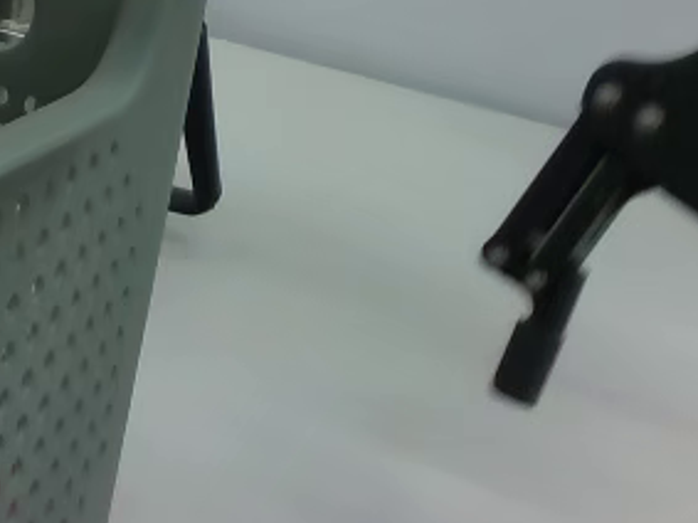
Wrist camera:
If I'm looking through this camera, how far away is the surface at (425,351) in inches? Just the number. 22.5
How far away from the viewer does the surface at (679,8) sit in inches? Just the number. 34.2
hey which is further back, the surface at (667,356) or the surface at (600,462) surface at (667,356)
